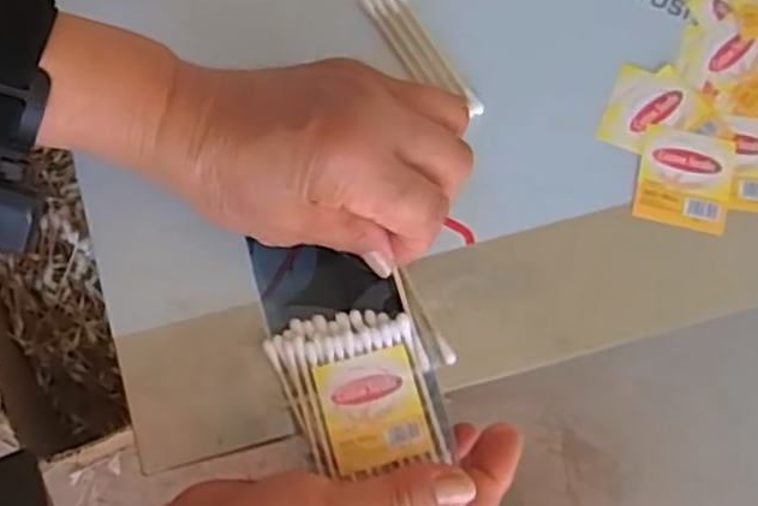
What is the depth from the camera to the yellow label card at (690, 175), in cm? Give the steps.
Edge pixels: (637, 170), (731, 189)
Real size across the line of sight ≈ 4.2 cm
Size in pixels = sqrt((731 - 637)^2 + (189 - 170)^2) = 96 px
Focal length ≈ 780 px
Depth = focal length * real size / size in pixels = 780 * 4.2 / 96 = 34.1 cm
